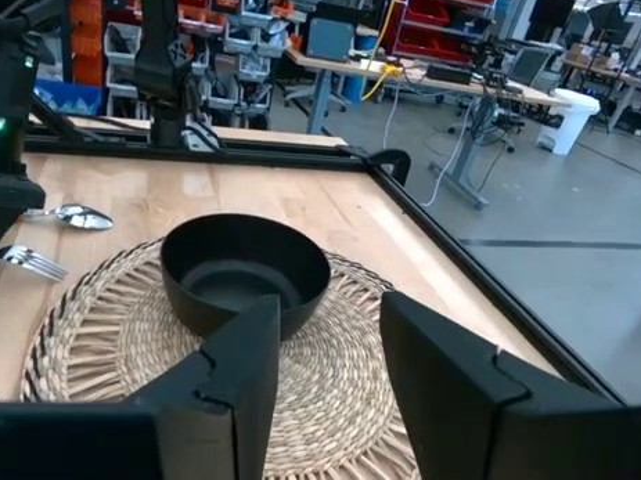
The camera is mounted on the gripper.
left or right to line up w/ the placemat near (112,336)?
Left

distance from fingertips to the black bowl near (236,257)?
0.392 metres

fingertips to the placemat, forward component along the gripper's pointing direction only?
0.232 metres

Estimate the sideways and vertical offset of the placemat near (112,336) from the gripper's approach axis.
Left by 0.160 metres, then down by 0.163 metres

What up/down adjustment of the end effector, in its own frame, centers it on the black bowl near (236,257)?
Down by 0.144 metres

